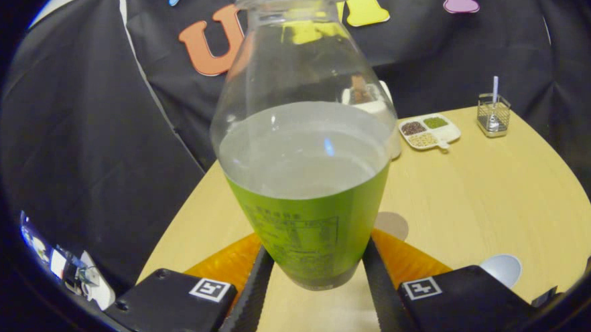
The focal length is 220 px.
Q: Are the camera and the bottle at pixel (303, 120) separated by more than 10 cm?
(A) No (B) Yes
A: (A)
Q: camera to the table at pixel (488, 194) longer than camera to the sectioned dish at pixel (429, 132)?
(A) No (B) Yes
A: (A)
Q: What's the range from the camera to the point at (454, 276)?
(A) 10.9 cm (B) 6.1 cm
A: (B)
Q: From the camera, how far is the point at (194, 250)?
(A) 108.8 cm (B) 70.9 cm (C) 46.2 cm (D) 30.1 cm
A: (C)
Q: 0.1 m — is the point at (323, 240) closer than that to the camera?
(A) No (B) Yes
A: (B)
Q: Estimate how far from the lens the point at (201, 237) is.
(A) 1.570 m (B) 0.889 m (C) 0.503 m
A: (C)
